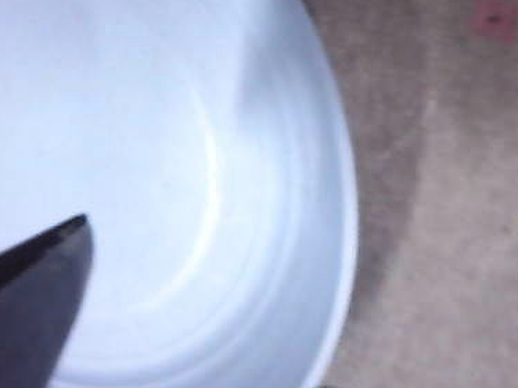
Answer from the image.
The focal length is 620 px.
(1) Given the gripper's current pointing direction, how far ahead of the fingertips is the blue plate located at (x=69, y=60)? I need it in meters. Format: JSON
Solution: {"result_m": 0.061}
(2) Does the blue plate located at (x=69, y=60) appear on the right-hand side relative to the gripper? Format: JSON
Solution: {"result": false}
